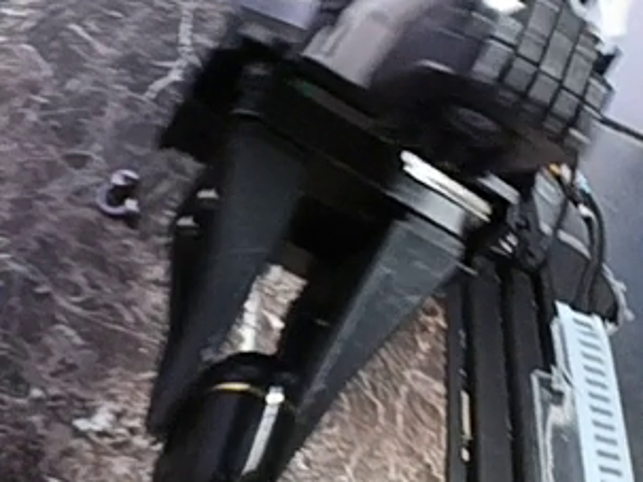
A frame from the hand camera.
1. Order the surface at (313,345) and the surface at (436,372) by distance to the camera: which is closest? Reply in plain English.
The surface at (313,345) is closest.
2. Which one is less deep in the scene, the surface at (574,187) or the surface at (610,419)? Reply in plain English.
It's the surface at (610,419).
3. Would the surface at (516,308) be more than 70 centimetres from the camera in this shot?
No
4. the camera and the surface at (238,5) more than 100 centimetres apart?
No
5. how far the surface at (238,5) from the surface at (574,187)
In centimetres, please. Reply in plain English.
They're about 34 centimetres apart.
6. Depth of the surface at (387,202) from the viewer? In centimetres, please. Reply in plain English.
The camera is 19 centimetres from the surface at (387,202).
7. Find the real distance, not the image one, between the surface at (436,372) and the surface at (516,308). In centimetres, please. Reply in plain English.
I'd say 10 centimetres.
